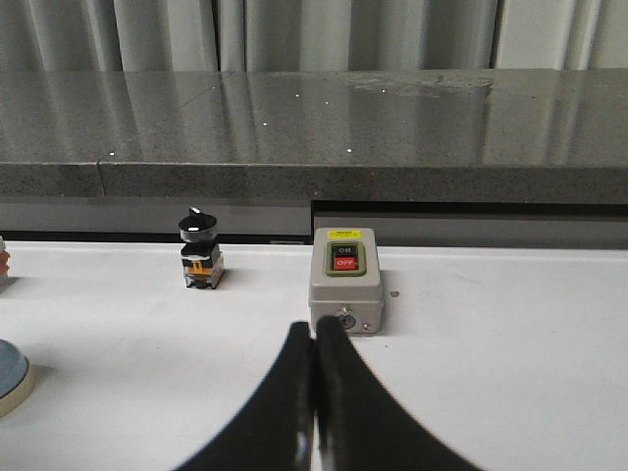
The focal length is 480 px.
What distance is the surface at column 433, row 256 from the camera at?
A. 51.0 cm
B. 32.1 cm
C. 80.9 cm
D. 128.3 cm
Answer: A
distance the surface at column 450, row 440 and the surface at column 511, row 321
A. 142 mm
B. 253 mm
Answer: A
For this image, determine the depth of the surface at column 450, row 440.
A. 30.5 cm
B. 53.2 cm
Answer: A
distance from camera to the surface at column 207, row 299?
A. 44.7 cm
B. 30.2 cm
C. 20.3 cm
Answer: A
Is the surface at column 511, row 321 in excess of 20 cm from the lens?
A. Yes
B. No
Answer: A
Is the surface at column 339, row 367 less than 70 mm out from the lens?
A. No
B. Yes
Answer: A
